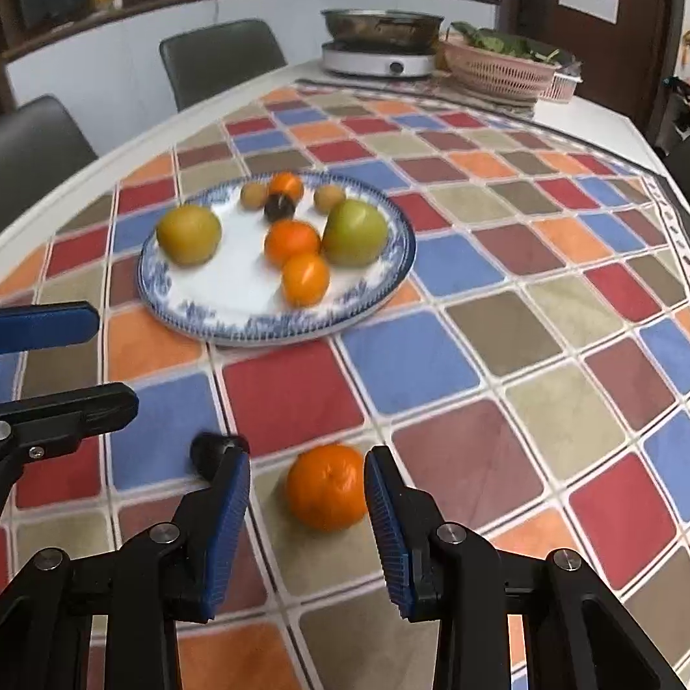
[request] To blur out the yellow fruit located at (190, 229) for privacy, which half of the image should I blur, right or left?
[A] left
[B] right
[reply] [A] left
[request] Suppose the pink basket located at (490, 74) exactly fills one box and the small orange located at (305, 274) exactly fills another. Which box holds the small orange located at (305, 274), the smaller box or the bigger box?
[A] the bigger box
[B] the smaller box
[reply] [B] the smaller box
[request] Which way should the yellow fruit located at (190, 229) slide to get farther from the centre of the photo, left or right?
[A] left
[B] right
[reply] [A] left
